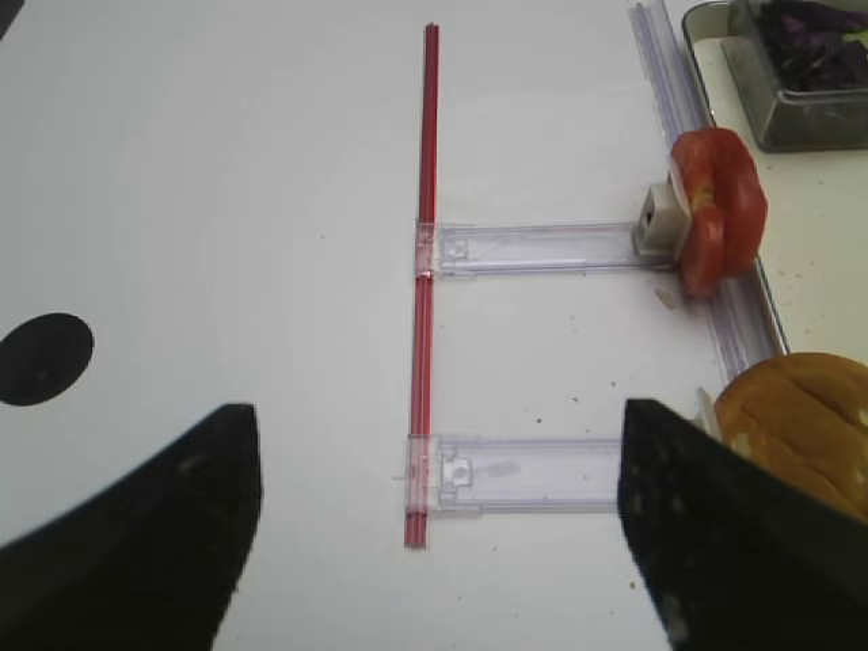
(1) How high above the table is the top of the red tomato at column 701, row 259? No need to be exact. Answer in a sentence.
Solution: The top of the red tomato at column 701, row 259 is 59 mm above the table.
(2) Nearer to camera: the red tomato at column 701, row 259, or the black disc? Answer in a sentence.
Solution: Of the red tomato at column 701, row 259 and the black disc, the lower depth value goes to the red tomato.
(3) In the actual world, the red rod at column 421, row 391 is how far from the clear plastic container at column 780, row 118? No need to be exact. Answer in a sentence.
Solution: The red rod at column 421, row 391 and the clear plastic container at column 780, row 118 sit about 275 mm from each other.
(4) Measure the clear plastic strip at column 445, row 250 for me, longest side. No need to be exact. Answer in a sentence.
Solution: The estimate for the length of the clear plastic strip at column 445, row 250 is 130 mm.
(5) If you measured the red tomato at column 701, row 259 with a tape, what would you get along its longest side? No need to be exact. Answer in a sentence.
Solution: At its longest, the red tomato at column 701, row 259 measures roughly 46 mm.
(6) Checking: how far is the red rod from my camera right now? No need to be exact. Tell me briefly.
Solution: The depth at the red rod is 359 mm.
